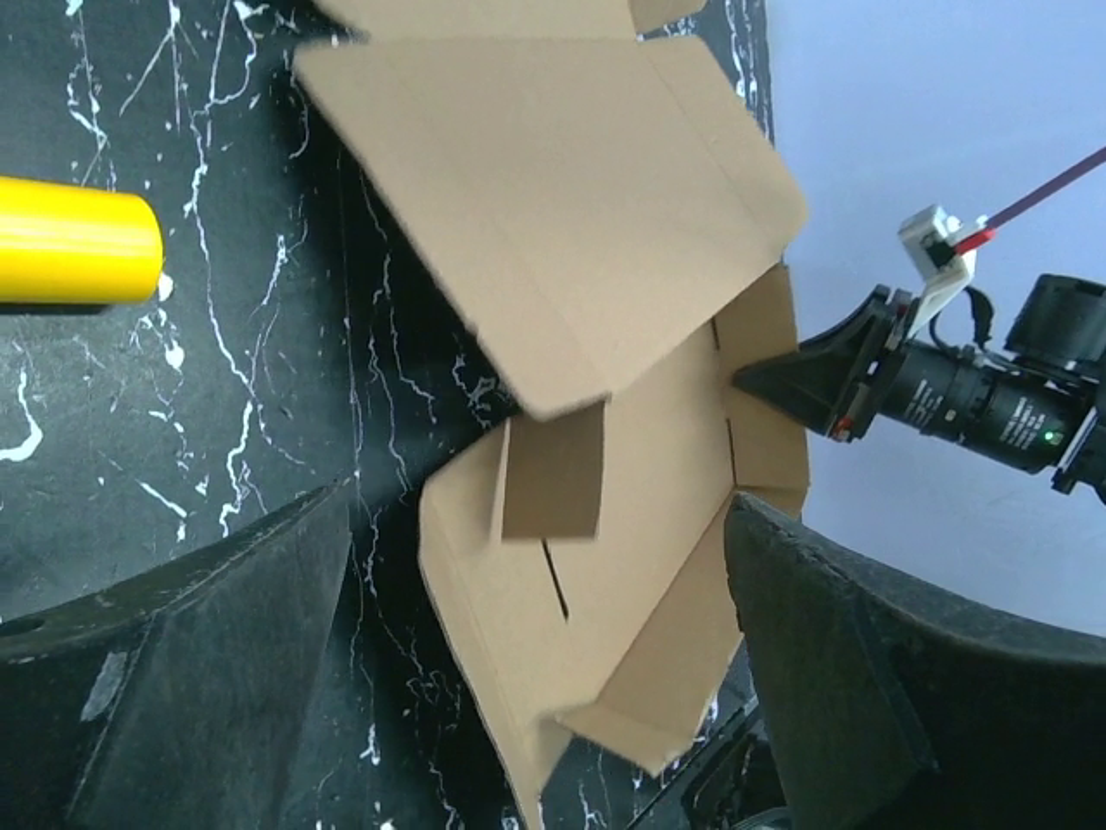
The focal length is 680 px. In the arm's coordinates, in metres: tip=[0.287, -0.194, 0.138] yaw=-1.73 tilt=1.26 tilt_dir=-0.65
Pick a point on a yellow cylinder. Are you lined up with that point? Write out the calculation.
Yellow cylinder: pixel (82, 246)
Where the gripper would land if lowered vertically: (224, 504)
Gap right in the picture ≈ -0.057 m
Gap up in the picture ≈ 0.064 m
Picture right, in the arm's axes = (cos(yaw), sin(yaw)) = (cos(-1.73), sin(-1.73)) = (-0.159, -0.987)
Picture up, in the arm's axes = (-sin(yaw), cos(yaw)) = (0.987, -0.159)
Move = gap right × picture right + gap up × picture up = -0.057 × (-0.159, -0.987) + 0.064 × (0.987, -0.159) = (0.072, 0.046) m
Target = tip + move = (0.287, -0.194) + (0.072, 0.046) = (0.359, -0.148) m
Length of the move = √(0.072² + 0.046²) = 0.085 m
Lined up (within 0.02 m)? 0.085 ≥ 0.02, so no
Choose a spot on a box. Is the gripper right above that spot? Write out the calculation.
Box: pixel (578, 173)
Where the gripper would land if lowered vertically: (224, 504)
Gap right in the picture ≈ 0.132 m
Gap up in the picture ≈ 0.153 m
Picture right, in the arm's axes = (cos(yaw), sin(yaw)) = (cos(-1.73), sin(-1.73)) = (-0.159, -0.987)
Picture up, in the arm's axes = (-sin(yaw), cos(yaw)) = (0.987, -0.159)
Move = gap right × picture right + gap up × picture up = 0.132 × (-0.159, -0.987) + 0.153 × (0.987, -0.159) = (0.130, -0.155) m
Target = tip + move = (0.287, -0.194) + (0.130, -0.155) = (0.417, -0.349) m
Length of the move = √(0.130² + (-0.155)²) = 0.202 m
Lined up (within 0.02 m)? 0.202 ≥ 0.02, so no
